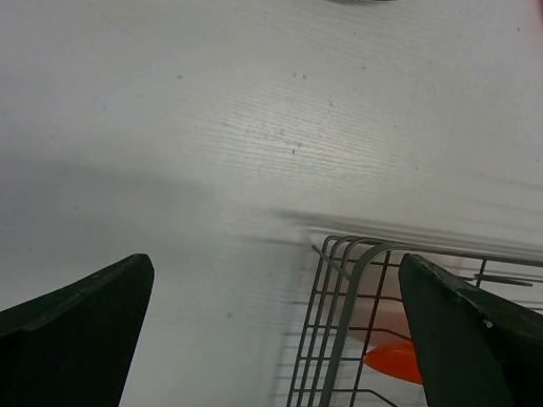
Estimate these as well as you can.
* **Distance (the spot at (281,287), the counter at (161,118)):** 16.5 cm
* **the spot at (449,253) camera distance:** 38.3 cm
* **the spot at (27,76) distance from viewpoint:** 26.8 cm
* **farther target (the counter at (161,118), the spot at (281,287)):** The spot at (281,287)
